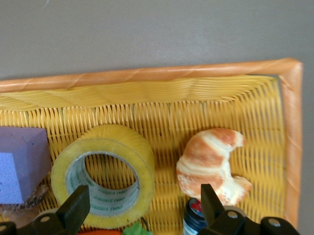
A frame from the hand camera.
how far is the croissant located at (211, 164) in front of gripper along the direction its pointing
Measure in metres. Tell me briefly. Estimated 0.036m.
What is the lateral distance, with direction, from the gripper tips to the tape located at (101, 174) in metres? Tell me briefly. Close to 0.065m left.
Determine the left-right offset of the croissant located at (211, 164) from the fingertips. Measure in metres. Tell me briefly. I'd say 0.067m right.
remaining fingertip advance to the tape located at (101, 174) in metres? Tell me briefly. 0.090m in the pointing direction.
What vertical jog, in the gripper's frame, puts the fingertips in line with the croissant located at (211, 164) in metres? Tell me briefly. Around 0.007m up, I think.
